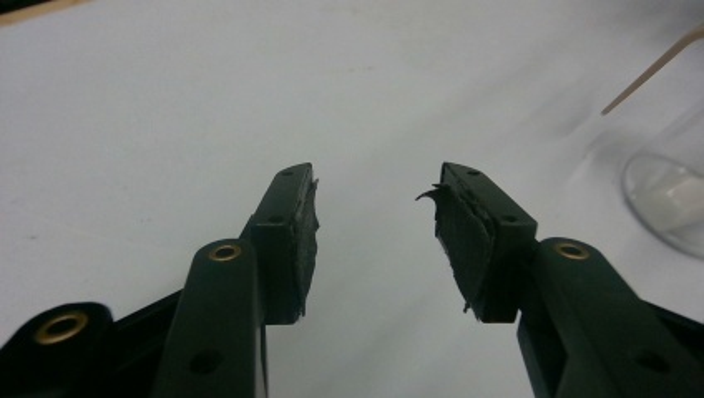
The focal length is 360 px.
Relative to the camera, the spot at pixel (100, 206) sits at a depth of 7.6 in.
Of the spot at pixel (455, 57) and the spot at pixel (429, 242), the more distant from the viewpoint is the spot at pixel (455, 57).
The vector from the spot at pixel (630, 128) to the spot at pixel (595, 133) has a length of 1.2 in.
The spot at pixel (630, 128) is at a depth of 10.5 in.
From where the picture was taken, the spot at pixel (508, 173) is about 9.1 in away.
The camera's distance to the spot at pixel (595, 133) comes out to 10.2 in.
